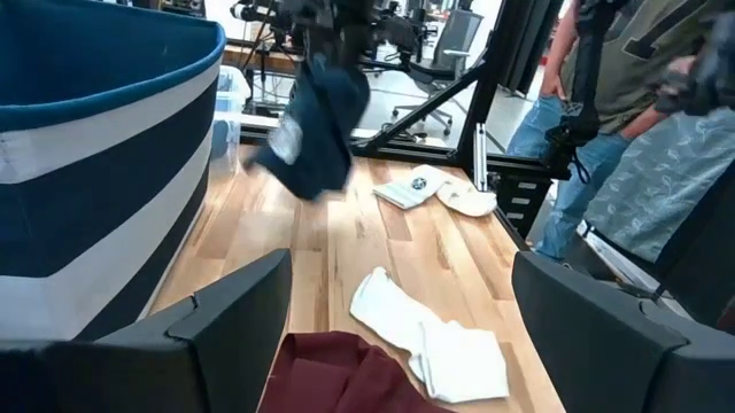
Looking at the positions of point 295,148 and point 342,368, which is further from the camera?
point 295,148

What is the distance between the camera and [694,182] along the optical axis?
2182mm

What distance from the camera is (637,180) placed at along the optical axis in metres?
2.489

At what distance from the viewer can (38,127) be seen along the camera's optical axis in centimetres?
18.0

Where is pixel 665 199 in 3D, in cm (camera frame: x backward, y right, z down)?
(-232.5, 186.8, -7.3)

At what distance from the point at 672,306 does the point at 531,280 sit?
2.852m

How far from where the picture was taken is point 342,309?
1.523ft

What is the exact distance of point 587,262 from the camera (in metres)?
2.620

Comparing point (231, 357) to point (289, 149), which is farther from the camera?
point (289, 149)

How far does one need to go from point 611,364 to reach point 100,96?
26.1 cm

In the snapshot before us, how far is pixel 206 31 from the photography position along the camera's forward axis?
1.621 ft

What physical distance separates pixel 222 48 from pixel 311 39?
0.140m

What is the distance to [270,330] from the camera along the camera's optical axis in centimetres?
9.1

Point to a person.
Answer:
(621, 103)

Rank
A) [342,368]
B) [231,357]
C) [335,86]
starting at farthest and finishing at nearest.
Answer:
[335,86] → [342,368] → [231,357]

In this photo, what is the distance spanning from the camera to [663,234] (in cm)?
231.3

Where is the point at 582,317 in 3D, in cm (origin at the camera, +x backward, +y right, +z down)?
(-7.7, 4.4, 2.2)

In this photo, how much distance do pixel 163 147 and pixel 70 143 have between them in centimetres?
10.7
